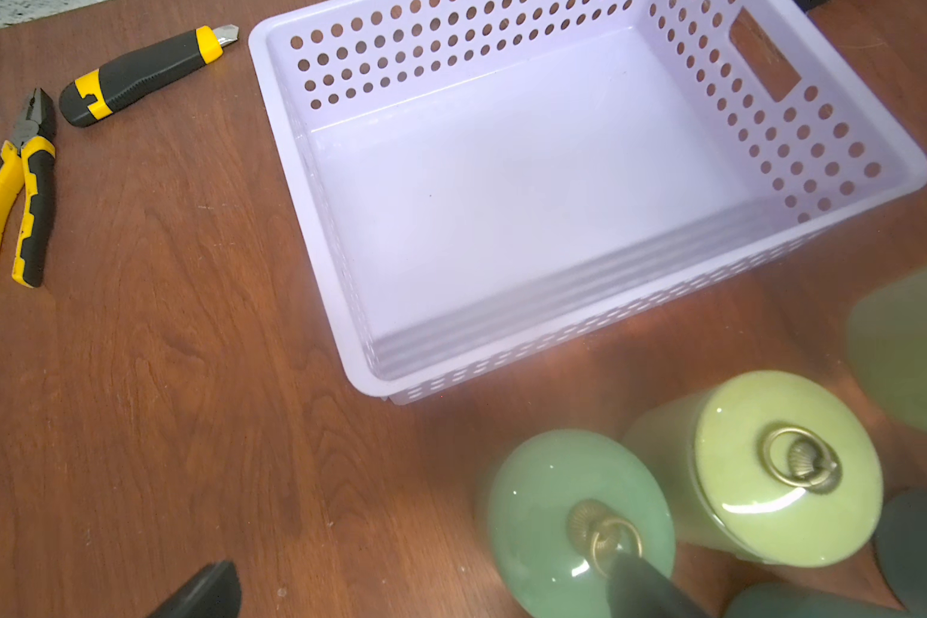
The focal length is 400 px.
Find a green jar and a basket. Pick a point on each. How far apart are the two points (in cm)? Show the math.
Green jar: pixel (569, 483), depth ≈ 17.1 cm
Basket: pixel (545, 157), depth ≈ 32.7 cm
Offset in the image plane ≈ 20.1 cm
Depth offset = 32.7 - 17.1 = 15.6 cm
Total distance = √(offset in the image plane² + depth offset²) = √(20.1² + 15.6²) = 25.4 cm
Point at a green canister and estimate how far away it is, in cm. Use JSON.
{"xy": [761, 458], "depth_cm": 17.0}
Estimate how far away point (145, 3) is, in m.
0.395
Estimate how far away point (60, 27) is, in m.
0.387
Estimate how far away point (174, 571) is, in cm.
24.8
